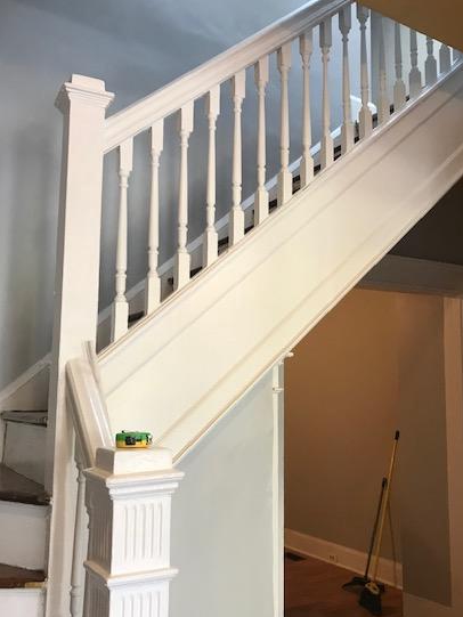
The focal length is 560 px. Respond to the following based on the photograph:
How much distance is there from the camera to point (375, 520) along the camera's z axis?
402cm

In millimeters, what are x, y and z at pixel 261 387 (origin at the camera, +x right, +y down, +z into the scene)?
(117, 305, 2178)

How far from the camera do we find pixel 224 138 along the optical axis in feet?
9.31

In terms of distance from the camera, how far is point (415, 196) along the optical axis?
6.83 feet

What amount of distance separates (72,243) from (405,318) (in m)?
2.60

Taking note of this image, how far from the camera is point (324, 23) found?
80.2 inches

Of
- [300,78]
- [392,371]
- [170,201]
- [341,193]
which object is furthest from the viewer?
[392,371]

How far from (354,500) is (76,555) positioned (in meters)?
3.30

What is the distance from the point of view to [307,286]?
72.4 inches

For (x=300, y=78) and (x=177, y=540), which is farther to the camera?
(x=300, y=78)

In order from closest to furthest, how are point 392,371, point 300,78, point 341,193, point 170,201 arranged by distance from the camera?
point 341,193 → point 170,201 → point 300,78 → point 392,371

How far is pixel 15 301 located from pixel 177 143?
1066 mm

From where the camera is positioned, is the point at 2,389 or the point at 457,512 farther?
the point at 457,512

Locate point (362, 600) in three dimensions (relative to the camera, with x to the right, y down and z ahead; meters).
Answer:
(0.84, 1.88, 3.56)

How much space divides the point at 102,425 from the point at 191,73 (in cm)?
109

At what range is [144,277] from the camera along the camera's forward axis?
257cm

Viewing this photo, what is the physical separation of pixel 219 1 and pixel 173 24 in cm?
34

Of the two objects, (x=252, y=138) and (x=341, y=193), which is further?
(x=252, y=138)

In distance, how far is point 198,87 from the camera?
1.73m

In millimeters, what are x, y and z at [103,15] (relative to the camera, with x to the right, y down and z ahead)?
(-585, -1336, 2629)

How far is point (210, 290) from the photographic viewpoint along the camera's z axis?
5.52ft

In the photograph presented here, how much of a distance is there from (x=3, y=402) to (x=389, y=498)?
2841 mm

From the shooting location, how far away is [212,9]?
117 inches
